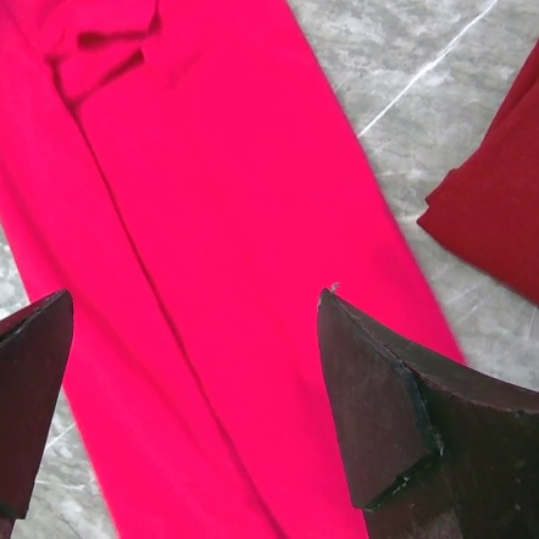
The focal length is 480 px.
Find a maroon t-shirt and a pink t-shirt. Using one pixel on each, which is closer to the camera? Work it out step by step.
Maroon t-shirt: at (529, 210), depth ≈ 26.3 cm
Pink t-shirt: at (224, 198), depth ≈ 31.8 cm
Comparison: 26.3 < 31.8
Closer: maroon t-shirt
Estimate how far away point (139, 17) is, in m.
0.338
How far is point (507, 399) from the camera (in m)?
0.068
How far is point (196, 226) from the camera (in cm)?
32.2
